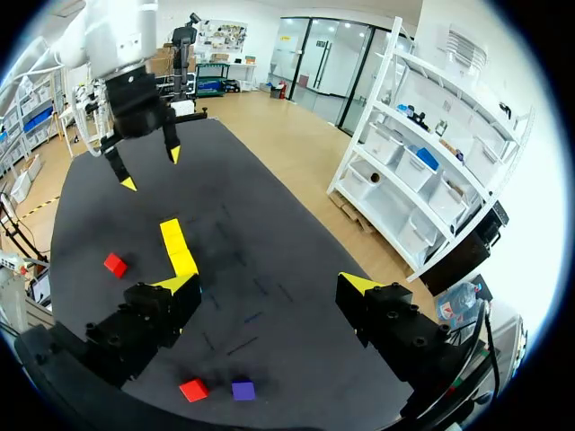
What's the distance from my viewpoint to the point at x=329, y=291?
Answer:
approx. 33.9 cm
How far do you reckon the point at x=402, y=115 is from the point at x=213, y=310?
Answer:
approx. 146.6 cm
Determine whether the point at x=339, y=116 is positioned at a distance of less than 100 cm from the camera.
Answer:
no
